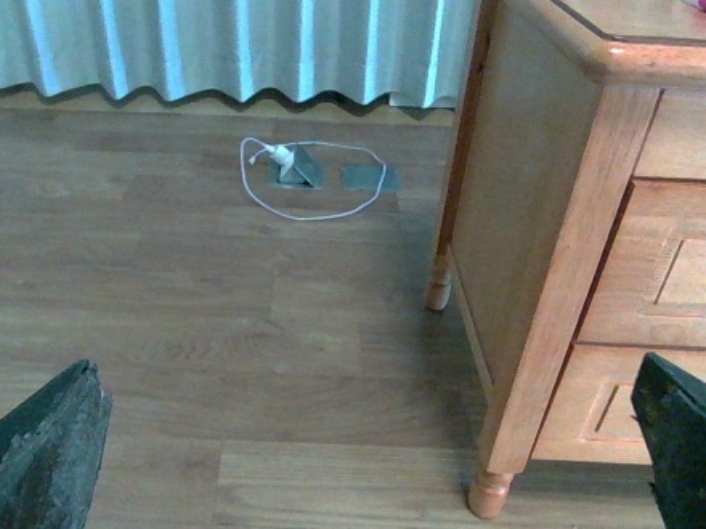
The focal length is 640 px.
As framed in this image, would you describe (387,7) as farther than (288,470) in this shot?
Yes

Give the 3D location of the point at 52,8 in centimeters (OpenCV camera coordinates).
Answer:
(-70.4, -60.0, 143.1)

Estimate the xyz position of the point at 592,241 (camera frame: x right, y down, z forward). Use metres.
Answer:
(0.174, -0.017, 0.482)

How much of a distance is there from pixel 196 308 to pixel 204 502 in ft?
1.13

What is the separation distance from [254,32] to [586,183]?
122.4 centimetres

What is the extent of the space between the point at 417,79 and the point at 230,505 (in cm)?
121.6

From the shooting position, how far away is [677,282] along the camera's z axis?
1.682ft

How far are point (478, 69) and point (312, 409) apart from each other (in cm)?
46.1

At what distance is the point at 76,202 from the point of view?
1.19 metres

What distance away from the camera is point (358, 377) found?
0.88 metres

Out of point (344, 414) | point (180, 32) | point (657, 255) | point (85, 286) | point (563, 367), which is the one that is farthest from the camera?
point (180, 32)

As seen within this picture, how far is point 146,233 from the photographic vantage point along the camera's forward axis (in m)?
1.13

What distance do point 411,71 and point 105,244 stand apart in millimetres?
908

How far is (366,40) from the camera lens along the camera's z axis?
1529mm

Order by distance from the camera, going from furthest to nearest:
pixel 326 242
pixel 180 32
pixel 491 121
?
pixel 180 32 > pixel 326 242 > pixel 491 121

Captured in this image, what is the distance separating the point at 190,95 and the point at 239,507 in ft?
4.01

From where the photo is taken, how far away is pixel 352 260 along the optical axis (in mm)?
1111

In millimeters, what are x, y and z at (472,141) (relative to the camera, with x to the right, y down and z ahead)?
(143, -149, 789)

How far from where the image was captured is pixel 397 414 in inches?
32.64

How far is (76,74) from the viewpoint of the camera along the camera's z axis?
1538 mm

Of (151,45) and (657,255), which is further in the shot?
(151,45)

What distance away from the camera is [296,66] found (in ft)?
5.05

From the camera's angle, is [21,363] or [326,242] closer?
[21,363]
